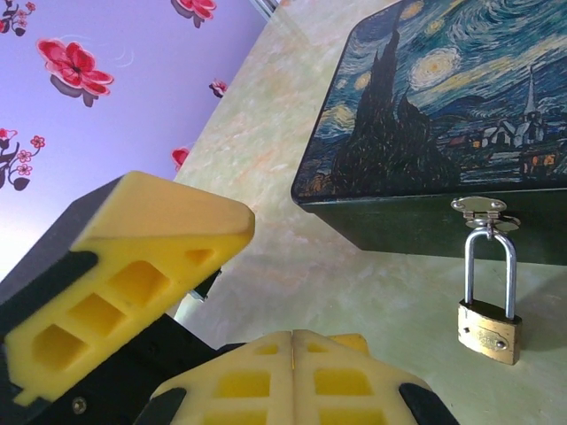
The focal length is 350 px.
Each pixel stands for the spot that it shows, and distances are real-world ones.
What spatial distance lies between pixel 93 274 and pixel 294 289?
0.832 feet

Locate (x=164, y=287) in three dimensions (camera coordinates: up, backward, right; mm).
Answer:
(-18, -81, -29)

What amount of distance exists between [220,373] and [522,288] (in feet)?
0.645

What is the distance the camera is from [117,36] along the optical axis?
0.626 metres

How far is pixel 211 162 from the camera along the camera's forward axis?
22.54 inches

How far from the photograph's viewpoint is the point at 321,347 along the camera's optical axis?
0.263 ft

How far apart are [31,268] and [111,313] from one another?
0.78 inches

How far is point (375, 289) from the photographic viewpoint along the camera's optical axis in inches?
10.24

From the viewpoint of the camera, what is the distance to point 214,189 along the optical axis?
514mm

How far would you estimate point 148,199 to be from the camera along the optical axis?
85 millimetres

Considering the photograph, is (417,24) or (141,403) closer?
(141,403)

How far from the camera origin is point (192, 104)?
72.9 centimetres

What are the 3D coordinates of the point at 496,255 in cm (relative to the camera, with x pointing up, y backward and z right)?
(-2.6, -20.6, 12.7)

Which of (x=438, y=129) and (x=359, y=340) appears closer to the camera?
(x=359, y=340)

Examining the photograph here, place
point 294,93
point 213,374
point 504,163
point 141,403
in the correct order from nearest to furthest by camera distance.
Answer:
point 213,374 < point 141,403 < point 504,163 < point 294,93

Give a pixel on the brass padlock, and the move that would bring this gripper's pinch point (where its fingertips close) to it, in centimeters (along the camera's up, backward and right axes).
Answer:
(489,329), offset (-2.5, -8.6, 10.5)

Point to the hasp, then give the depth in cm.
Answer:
(484, 209), 15.6 cm

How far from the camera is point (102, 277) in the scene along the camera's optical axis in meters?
0.073

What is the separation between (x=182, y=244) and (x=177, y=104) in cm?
70.2
